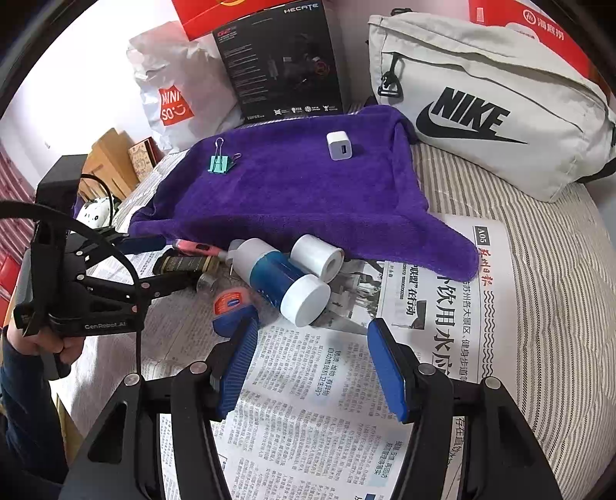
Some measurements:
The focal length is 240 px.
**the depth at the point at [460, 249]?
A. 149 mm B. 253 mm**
A

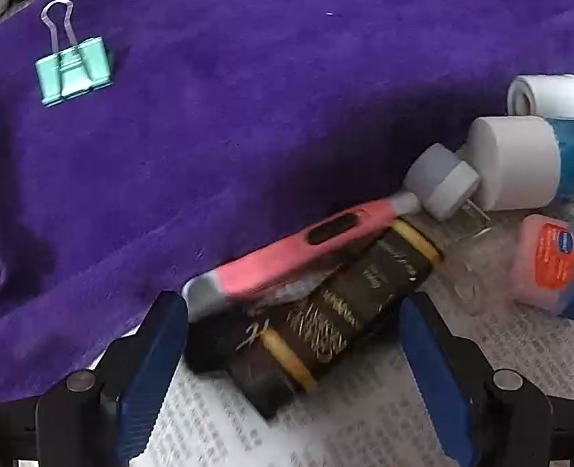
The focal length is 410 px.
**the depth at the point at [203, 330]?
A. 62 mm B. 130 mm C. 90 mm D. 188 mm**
B

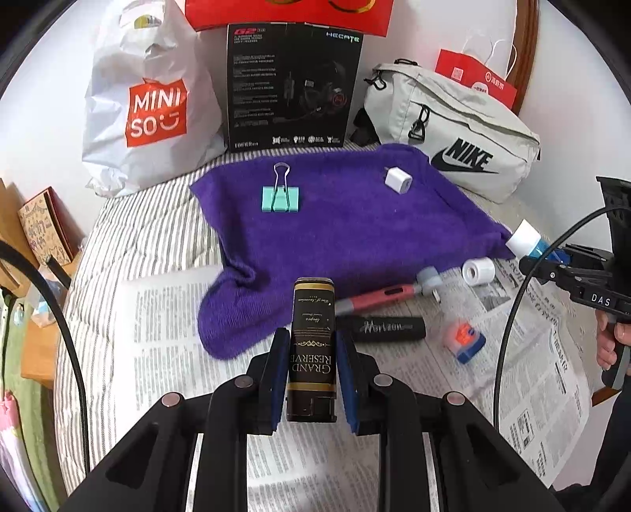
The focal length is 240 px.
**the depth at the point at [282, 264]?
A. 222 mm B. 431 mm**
A

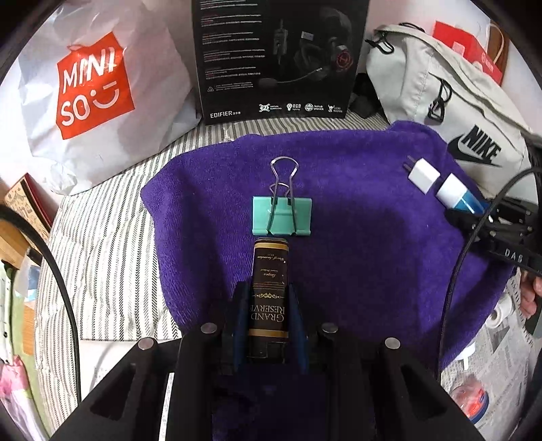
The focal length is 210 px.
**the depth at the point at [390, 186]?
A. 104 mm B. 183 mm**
B

